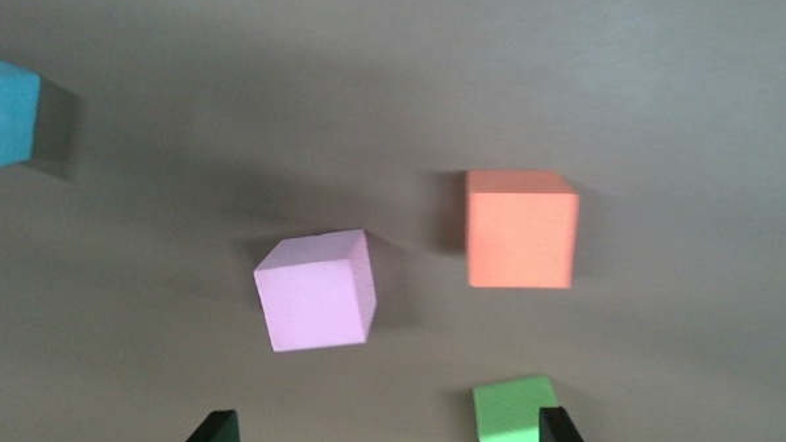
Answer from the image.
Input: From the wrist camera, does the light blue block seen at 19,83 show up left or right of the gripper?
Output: left
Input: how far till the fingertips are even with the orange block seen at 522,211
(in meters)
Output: 0.140 meters
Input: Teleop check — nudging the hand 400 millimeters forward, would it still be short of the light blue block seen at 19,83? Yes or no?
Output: no
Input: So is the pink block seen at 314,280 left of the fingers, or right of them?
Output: left
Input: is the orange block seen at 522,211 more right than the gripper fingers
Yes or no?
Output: yes
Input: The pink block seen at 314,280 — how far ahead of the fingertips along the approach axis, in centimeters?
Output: 15.4 centimeters
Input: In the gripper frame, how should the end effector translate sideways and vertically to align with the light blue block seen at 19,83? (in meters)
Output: 0.254 meters to the left and 0.135 meters up
